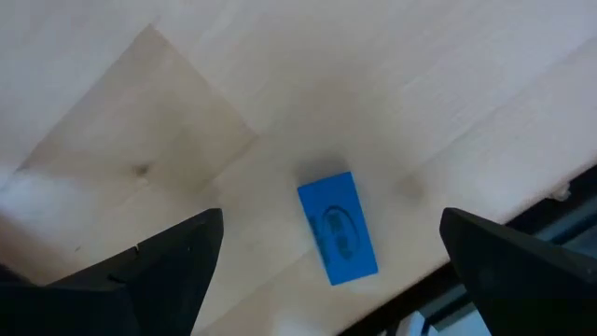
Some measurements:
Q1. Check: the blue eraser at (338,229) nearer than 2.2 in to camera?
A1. no

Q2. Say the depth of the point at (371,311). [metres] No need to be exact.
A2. 0.15 m

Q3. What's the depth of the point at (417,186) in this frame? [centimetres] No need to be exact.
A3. 12 cm

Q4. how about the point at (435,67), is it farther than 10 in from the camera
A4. no

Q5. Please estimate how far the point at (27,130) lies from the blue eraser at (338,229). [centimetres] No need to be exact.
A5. 12 cm

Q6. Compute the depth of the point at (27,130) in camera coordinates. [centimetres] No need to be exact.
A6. 11 cm

